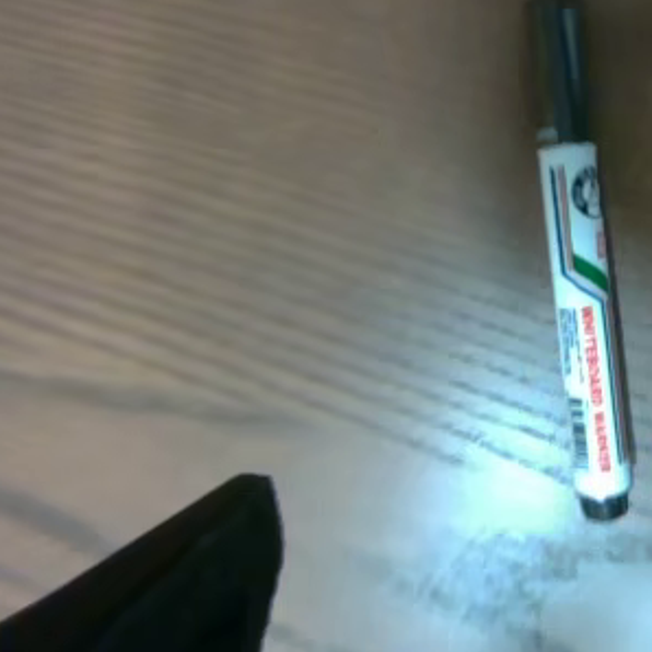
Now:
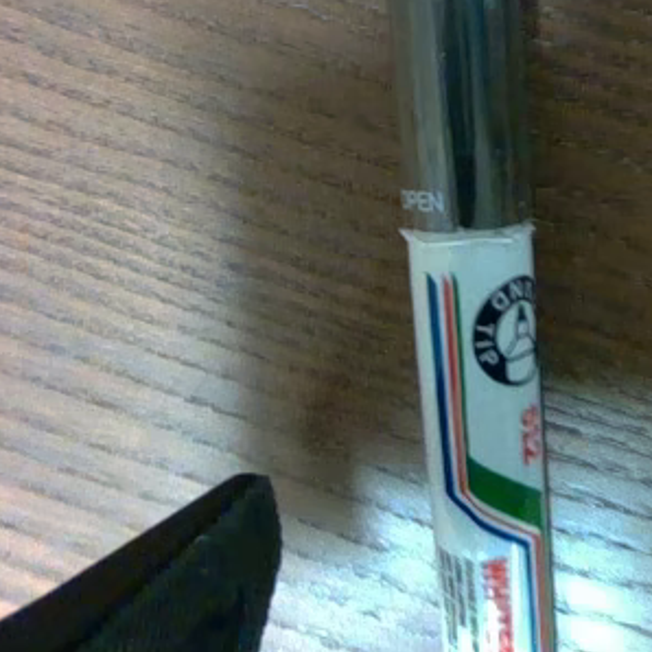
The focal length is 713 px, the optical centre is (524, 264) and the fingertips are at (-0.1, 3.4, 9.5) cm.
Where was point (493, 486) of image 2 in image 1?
[585, 269]
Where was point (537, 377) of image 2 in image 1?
[603, 216]
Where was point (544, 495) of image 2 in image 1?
[610, 278]
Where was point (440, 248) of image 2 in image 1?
[555, 151]
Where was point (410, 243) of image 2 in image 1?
[540, 154]
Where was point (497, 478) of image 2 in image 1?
[587, 264]
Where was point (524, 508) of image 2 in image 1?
[601, 282]
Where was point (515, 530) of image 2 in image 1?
[597, 292]
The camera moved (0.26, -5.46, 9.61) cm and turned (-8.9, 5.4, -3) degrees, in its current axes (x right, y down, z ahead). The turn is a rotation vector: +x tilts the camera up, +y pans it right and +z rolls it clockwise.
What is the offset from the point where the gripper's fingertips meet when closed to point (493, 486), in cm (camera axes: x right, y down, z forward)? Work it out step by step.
Same point in image 1: (585, 269)
Lens distortion: small
With the camera's turn undone = (585, 269) rotated by (8.9, -5.4, 3) degrees = (520, 159)
Parallax in y = 159 - 486 = -327 px
Pixels from centre = 159 - 264 = -105 px
Depth = (focal length * move down - pixels from centre * move ahead) / parallax = (713 * (-5.46) - (-105) * 9.61) / (-327) = (-3892.98 - (-1009.05)) / (-327) = -2883.93 / (-327) = 8.8 cm
Right of the camera = (x - centre x) * depth / focal length = (493 - 524) * 8.8 / 713 = -0.4 cm
Down from the camera = (y - centre y) * depth / focal length = (486 - 264) * 8.8 / 713 = 2.7 cm
From the fingertips = (right, down, depth) - fingertips = (-0.4, 2.7, 8.8) - (-0.1, 3.4, 9.5) = (-0.3, -0.7, -0.7) cm
Between the fingers? yes
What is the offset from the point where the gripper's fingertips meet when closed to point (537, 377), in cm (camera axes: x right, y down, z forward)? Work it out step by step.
Same point in image 1: (603, 216)
Lens distortion: small
With the camera's turn undone = (603, 216) rotated by (8.9, -5.4, 3) degrees = (542, 106)
Parallax in y = 106 - 377 = -271 px
Pixels from centre = 106 - 264 = -158 px
Depth = (focal length * move down - pixels from centre * move ahead) / parallax = (713 * (-5.46) - (-158) * 9.61) / (-271) = (-3892.98 - (-1518.38)) / (-271) = -2374.6 / (-271) = 8.8 cm
Right of the camera = (x - centre x) * depth / focal length = (537 - 524) * 8.8 / 713 = 0.2 cm
Down from the camera = (y - centre y) * depth / focal length = (377 - 264) * 8.8 / 713 = 1.4 cm
From the fingertips = (right, down, depth) - fingertips = (0.2, 1.4, 8.8) - (-0.1, 3.4, 9.5) = (0.3, -2.0, -0.7) cm
Between the fingers? no
